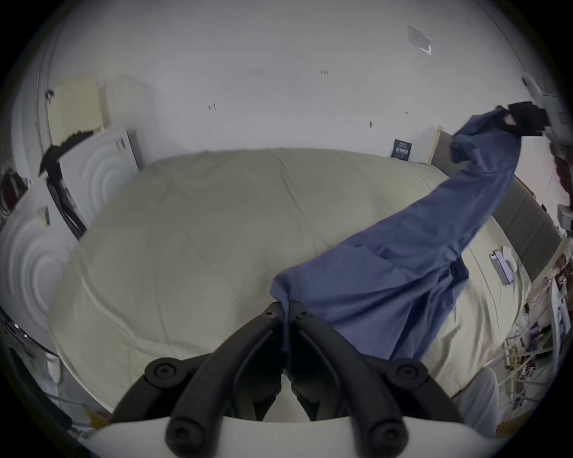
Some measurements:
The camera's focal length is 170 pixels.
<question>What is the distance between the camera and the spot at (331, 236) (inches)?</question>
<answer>15.3 inches</answer>
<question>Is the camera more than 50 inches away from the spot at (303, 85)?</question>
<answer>No</answer>
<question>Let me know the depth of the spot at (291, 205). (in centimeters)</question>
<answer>46.5 centimeters</answer>
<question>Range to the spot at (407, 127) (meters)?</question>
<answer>0.855 meters</answer>
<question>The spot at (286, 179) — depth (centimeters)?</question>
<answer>57.4 centimeters</answer>
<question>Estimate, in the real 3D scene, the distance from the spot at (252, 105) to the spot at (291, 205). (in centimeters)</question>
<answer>74.5 centimeters</answer>
